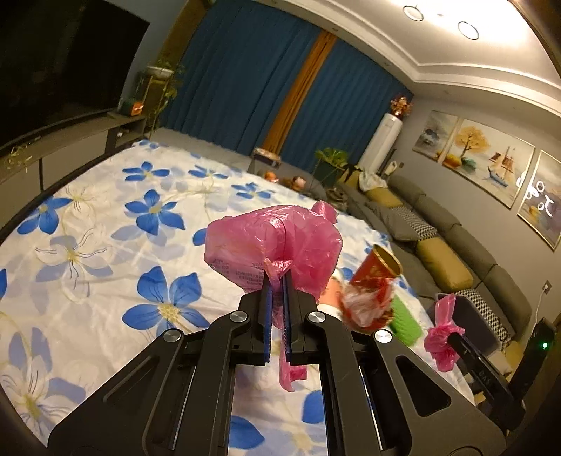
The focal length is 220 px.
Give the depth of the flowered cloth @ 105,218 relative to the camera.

0.22 meters.

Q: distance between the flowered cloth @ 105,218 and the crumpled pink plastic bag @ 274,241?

0.26 meters.

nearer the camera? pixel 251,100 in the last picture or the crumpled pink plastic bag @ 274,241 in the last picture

The crumpled pink plastic bag @ 274,241 in the last picture.

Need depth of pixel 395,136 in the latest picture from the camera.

2.86 meters.

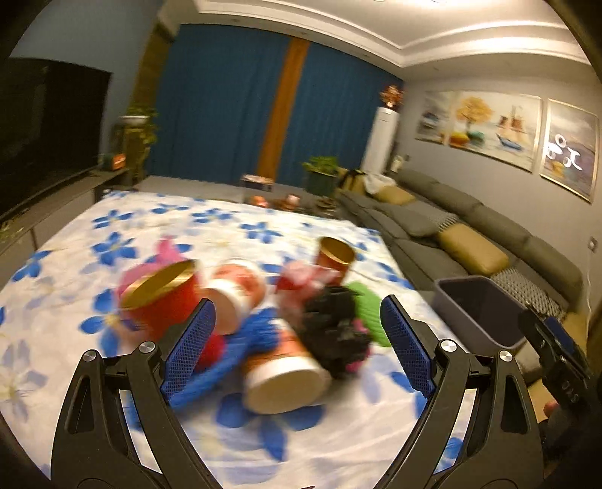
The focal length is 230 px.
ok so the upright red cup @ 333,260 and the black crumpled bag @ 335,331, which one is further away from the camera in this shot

The upright red cup.

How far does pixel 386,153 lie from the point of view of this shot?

3.09 meters.

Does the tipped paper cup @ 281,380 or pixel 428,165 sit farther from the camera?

Pixel 428,165.

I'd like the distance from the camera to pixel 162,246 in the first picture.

0.24 meters.

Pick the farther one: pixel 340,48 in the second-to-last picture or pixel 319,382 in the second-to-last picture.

Pixel 340,48 in the second-to-last picture.

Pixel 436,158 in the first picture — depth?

2.20 meters.

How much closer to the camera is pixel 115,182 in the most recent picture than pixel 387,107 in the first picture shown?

1.39 meters.

